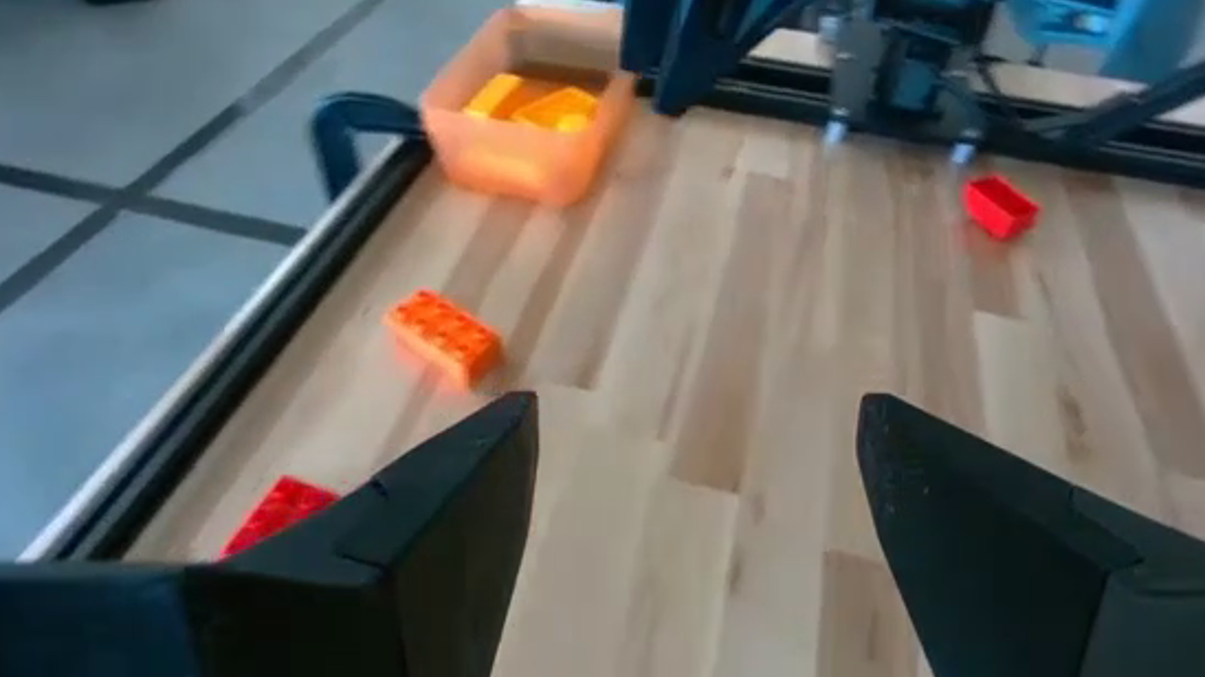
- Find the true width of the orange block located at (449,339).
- It measures about 3.3 centimetres.
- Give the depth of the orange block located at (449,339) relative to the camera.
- Roughly 40.0 centimetres.
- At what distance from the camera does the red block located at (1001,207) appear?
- About 51.8 centimetres.
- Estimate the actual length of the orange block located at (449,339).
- Around 6.5 centimetres, longest side.
